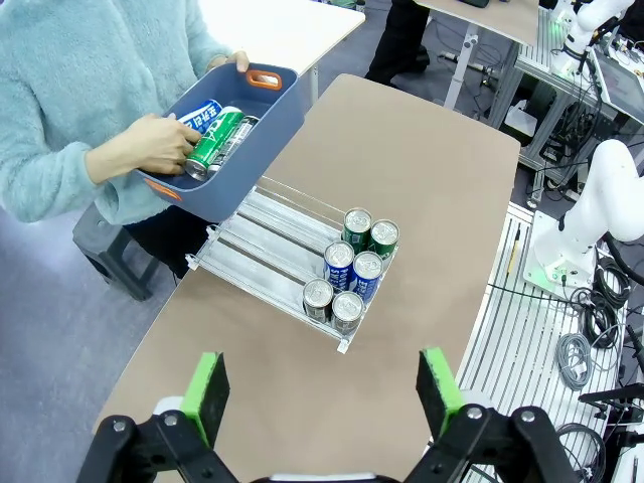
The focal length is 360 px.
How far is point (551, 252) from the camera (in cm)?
84.5
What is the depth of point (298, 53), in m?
1.13
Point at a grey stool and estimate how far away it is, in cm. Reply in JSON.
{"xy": [102, 240], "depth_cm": 131.8}
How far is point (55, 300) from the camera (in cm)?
160.4
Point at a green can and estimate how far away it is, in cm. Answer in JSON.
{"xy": [206, 150], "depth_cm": 52.7}
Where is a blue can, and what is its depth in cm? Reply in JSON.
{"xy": [338, 254], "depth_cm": 61.4}
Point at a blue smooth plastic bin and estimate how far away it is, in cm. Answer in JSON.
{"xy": [213, 200], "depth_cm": 48.6}
